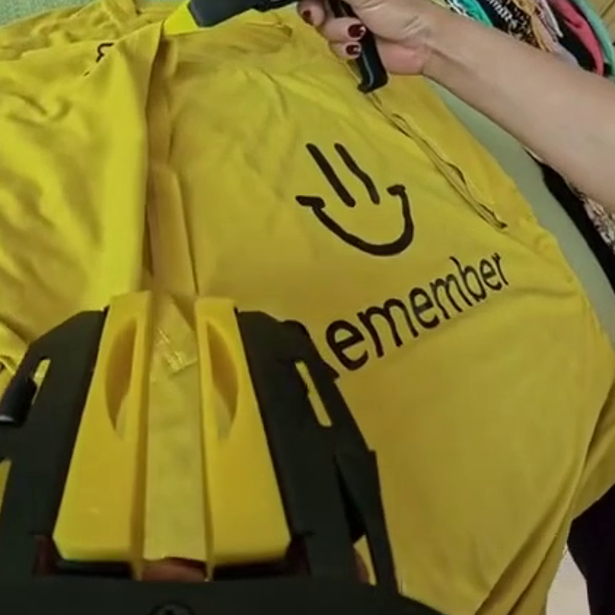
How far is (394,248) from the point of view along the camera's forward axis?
45.7cm

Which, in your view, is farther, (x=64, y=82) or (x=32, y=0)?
(x=32, y=0)

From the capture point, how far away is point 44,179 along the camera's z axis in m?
0.27

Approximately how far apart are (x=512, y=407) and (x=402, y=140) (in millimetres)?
386

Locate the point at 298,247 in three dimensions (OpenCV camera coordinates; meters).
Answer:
(-0.008, -0.056, 0.382)

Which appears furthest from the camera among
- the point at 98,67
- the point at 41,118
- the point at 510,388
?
the point at 510,388

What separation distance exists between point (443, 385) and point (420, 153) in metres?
0.36

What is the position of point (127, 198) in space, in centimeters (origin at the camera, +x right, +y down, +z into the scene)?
(-14.0, -8.9, 29.9)

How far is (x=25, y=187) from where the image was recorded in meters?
0.25

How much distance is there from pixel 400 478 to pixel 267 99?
0.44 m

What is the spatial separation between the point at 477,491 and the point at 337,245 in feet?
0.89

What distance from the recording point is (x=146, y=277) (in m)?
0.28

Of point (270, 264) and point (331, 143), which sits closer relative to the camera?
point (270, 264)

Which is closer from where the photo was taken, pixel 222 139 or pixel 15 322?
pixel 15 322

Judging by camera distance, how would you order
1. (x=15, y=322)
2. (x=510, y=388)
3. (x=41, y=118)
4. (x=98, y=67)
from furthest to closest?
1. (x=510, y=388)
2. (x=98, y=67)
3. (x=41, y=118)
4. (x=15, y=322)

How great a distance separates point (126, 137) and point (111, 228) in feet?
0.36

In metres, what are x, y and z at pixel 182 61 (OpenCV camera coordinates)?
(-0.134, -0.305, 0.438)

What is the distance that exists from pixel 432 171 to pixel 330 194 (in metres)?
0.23

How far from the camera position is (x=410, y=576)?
28.7cm

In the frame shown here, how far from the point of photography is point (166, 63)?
0.42 m

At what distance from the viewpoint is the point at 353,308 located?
0.38 metres

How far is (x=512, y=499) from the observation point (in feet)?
1.27

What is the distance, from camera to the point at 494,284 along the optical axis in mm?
534
